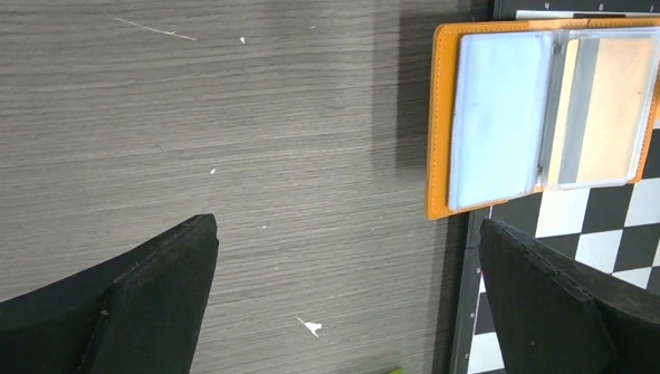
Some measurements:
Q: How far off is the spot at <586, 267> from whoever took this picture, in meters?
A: 0.098 m from the camera.
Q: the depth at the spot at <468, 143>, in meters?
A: I'd say 0.260 m.
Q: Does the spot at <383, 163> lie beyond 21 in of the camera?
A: no
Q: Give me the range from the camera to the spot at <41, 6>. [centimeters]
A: It's about 22.3 cm away.
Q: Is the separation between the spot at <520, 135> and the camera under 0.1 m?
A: no
